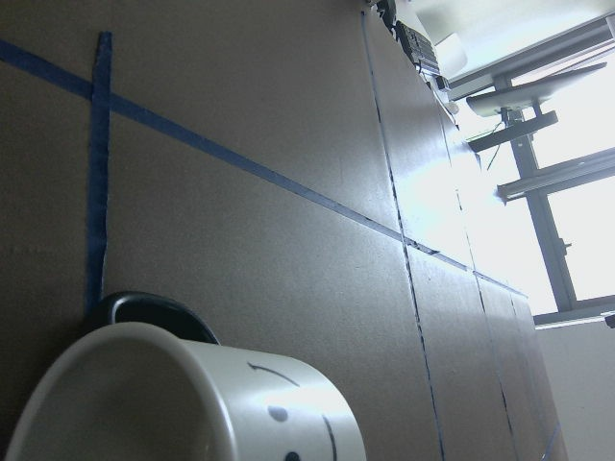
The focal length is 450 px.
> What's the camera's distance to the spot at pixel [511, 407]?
I'd estimate 81.5cm.
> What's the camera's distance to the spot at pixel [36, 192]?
I'd estimate 17.4cm.
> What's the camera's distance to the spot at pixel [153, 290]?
I'd estimate 20.8cm.
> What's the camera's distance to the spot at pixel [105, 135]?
I'd estimate 20.9cm.
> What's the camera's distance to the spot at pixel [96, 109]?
I'd estimate 20.8cm.
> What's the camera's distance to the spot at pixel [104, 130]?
I'd estimate 20.9cm.
